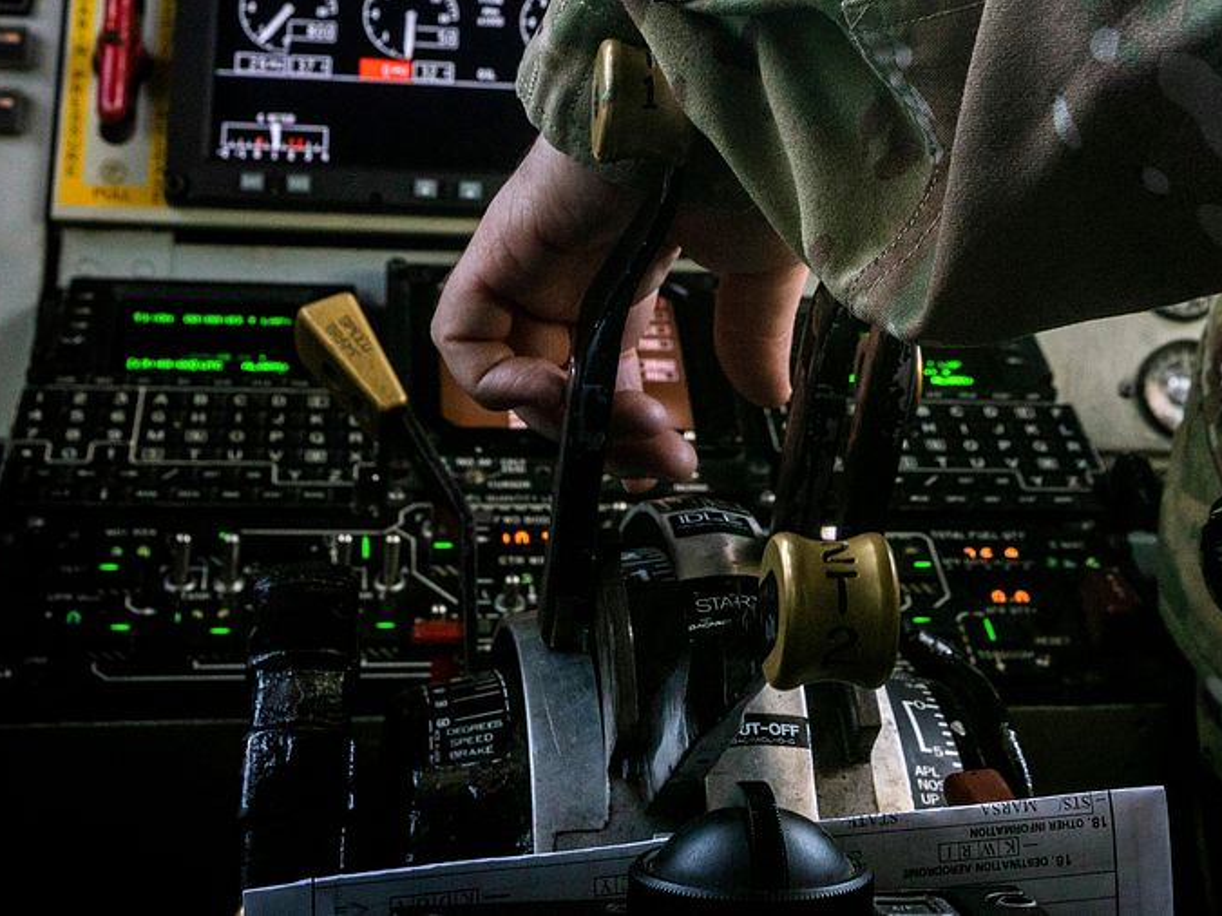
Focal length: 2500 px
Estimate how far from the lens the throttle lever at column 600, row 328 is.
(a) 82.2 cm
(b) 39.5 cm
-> a
